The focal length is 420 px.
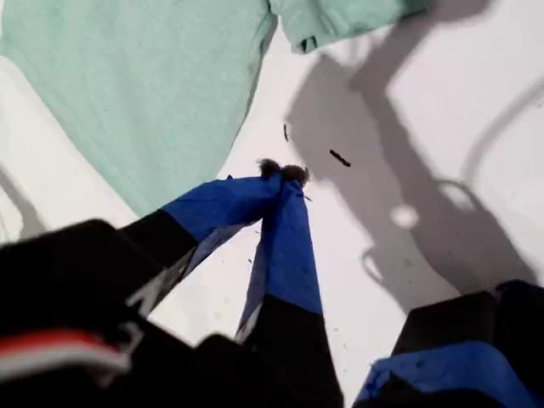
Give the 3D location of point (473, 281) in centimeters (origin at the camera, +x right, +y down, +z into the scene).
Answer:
(10.4, 4.0, 21.5)

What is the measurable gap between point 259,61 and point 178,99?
0.08 meters

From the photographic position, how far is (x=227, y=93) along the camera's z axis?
0.27 metres

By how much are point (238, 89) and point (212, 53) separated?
0.090ft

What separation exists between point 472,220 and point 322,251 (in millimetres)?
88

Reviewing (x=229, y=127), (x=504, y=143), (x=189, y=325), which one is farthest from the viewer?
(x=189, y=325)

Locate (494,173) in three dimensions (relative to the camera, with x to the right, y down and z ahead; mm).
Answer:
(103, -14, 193)

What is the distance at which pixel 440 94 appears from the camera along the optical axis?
0.632 ft

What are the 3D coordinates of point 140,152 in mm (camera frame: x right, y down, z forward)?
(-105, -42, 342)

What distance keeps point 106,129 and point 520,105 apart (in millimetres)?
303

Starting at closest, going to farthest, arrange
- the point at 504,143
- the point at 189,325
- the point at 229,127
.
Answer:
1. the point at 504,143
2. the point at 229,127
3. the point at 189,325

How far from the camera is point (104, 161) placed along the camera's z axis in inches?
14.73

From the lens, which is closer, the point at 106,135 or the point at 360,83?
the point at 360,83

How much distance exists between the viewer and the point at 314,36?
21.4 cm

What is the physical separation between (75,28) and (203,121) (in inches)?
5.53

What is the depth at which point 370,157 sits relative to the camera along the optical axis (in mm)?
219

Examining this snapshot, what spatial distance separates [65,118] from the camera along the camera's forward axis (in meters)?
0.38

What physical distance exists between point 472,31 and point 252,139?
0.424 feet

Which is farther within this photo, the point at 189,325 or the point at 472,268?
the point at 189,325

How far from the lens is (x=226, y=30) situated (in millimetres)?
247

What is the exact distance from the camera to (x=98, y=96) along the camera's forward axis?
0.35 meters

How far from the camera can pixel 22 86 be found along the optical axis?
0.40m

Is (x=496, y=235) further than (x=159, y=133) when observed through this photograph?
No
